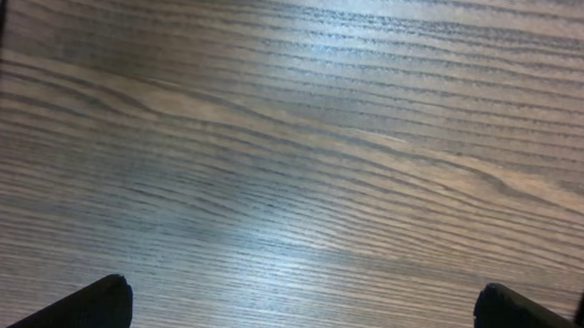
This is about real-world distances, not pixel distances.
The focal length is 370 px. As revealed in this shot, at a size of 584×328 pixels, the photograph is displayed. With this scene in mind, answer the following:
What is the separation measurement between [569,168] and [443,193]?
79mm

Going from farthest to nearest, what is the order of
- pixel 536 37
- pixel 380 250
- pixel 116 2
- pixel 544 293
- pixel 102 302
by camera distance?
pixel 544 293
pixel 380 250
pixel 536 37
pixel 116 2
pixel 102 302

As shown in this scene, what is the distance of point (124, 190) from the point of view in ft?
0.617

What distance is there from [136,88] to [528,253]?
25.0cm

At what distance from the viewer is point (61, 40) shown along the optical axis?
0.161m

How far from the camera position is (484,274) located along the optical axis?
9.05 inches

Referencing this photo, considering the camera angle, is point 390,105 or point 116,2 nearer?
point 116,2

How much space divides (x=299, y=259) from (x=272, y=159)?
2.53 inches

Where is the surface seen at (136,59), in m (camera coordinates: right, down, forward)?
(-0.070, -0.047, 0.166)

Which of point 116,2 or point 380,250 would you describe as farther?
point 380,250

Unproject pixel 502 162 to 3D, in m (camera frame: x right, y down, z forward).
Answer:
(0.120, -0.001, 0.201)

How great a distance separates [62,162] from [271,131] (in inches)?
4.04

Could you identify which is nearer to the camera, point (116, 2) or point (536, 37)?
point (116, 2)

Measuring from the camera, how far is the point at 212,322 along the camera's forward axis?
0.734 feet

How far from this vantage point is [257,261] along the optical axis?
21.0 cm

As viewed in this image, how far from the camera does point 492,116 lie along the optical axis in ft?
0.626

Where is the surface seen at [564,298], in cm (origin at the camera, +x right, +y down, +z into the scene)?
(19.1, 9.5, 24.5)

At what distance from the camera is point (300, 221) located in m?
0.203

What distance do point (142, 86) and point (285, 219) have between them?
9.8 cm

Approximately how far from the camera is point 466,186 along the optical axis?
0.205 meters

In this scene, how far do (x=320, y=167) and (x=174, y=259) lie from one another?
0.316 ft

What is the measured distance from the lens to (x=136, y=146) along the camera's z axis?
7.10 inches

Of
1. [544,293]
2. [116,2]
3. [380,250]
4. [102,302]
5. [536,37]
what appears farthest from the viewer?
[544,293]
